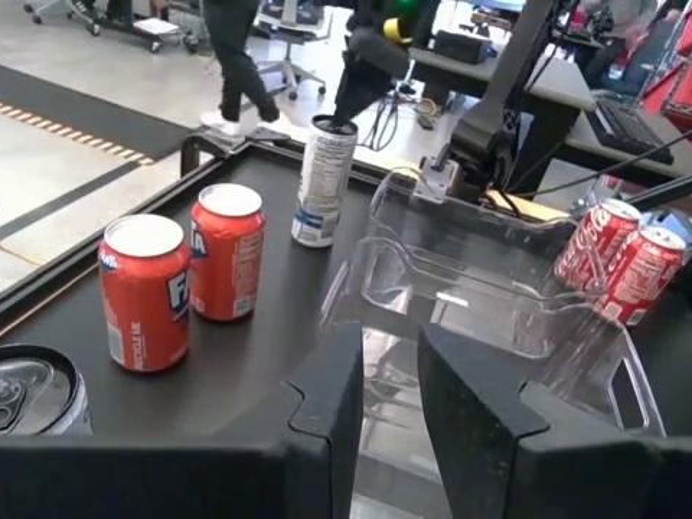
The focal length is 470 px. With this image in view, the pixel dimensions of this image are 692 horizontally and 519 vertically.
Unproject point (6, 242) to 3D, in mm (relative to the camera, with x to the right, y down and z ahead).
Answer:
(-1379, -67, 1901)

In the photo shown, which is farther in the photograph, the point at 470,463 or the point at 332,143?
the point at 332,143

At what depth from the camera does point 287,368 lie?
438 mm

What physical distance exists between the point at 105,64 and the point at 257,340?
4.30 m

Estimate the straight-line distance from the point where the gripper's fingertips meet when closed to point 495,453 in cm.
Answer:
4.8

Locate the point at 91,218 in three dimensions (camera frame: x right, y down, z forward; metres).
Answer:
(-1.165, -0.188, 2.148)

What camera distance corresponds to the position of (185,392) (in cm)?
39.4

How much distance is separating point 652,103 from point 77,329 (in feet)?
9.71

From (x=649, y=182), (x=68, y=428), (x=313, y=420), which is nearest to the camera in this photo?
(x=313, y=420)

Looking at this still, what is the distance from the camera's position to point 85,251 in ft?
1.61

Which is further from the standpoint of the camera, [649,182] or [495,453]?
[649,182]

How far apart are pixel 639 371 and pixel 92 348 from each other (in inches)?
18.04

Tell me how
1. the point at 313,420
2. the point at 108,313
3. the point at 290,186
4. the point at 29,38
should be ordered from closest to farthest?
the point at 313,420
the point at 108,313
the point at 290,186
the point at 29,38

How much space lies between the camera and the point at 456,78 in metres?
1.10

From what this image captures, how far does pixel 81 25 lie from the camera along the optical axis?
471.6 centimetres

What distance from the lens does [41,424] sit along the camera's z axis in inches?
7.34

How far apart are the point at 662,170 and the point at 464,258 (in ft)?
2.25

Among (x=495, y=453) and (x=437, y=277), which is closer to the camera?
(x=495, y=453)

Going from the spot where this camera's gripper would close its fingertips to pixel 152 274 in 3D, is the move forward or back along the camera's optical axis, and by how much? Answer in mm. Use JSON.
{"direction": "forward", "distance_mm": 231}

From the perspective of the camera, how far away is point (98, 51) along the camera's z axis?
4150 millimetres

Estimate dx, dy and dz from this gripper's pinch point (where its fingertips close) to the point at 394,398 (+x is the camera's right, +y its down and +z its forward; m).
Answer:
(0.033, 0.109, 0.323)

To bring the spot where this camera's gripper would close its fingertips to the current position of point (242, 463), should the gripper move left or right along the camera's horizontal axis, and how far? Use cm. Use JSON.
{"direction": "left", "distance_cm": 1.9}

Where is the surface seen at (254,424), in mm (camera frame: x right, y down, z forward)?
(-12, 22, 61)

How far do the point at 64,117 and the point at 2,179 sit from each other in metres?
0.85

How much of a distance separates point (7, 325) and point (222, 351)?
7.35 inches

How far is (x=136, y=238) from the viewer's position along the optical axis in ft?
1.14

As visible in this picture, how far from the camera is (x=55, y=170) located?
242.6 centimetres
